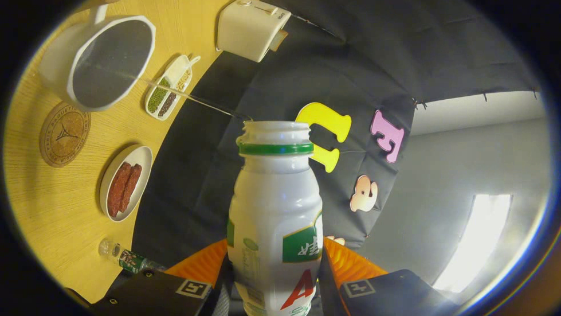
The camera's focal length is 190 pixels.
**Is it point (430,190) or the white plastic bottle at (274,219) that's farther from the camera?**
point (430,190)

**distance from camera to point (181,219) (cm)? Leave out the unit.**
63.6

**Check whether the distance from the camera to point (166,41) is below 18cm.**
no

